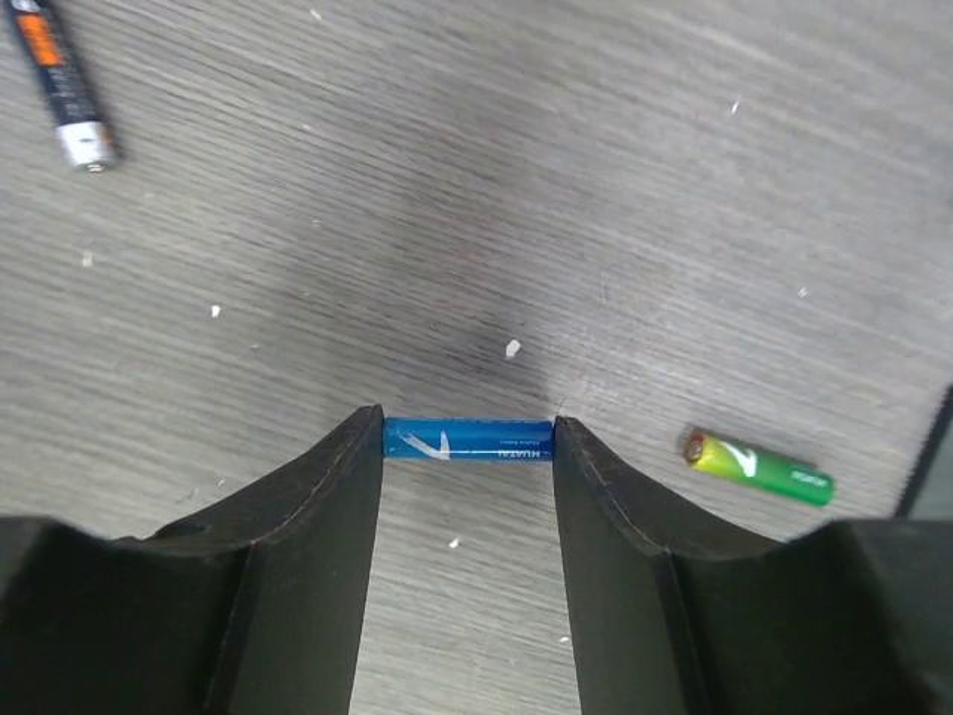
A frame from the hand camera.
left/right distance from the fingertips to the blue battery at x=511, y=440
Approximately 1.1 cm to the right.
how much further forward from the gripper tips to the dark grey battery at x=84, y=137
About 4.3 cm along the axis.
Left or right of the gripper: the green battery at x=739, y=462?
The green battery at x=739, y=462? right.
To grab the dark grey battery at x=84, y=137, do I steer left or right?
My answer: left.
